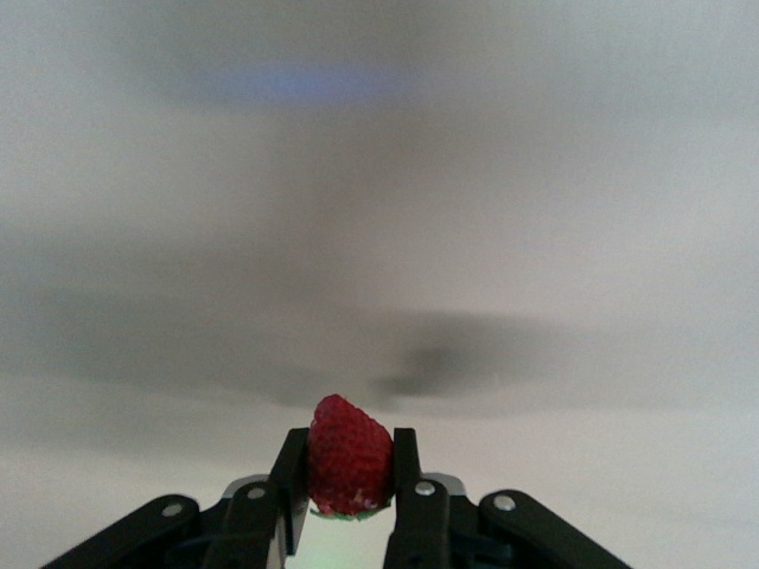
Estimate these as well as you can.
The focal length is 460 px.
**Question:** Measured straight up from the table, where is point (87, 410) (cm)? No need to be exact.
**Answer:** 0

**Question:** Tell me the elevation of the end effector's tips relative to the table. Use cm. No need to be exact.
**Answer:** 3

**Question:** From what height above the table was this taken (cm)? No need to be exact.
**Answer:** 13

